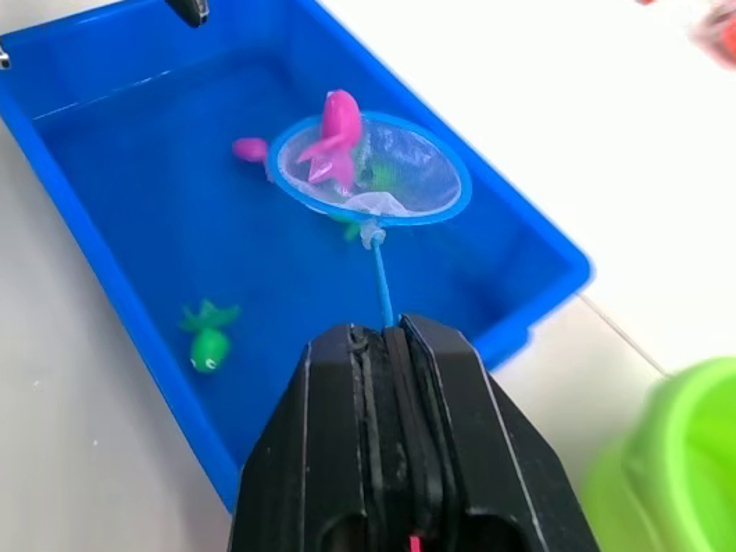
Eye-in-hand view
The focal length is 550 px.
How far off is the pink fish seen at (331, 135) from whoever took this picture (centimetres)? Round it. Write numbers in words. Twenty-three centimetres
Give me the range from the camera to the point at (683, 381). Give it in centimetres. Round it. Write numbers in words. Twenty centimetres
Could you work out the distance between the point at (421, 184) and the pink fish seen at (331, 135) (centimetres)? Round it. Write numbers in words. Four centimetres
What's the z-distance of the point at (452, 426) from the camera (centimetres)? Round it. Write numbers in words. Six centimetres
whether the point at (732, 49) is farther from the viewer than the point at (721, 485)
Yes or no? Yes
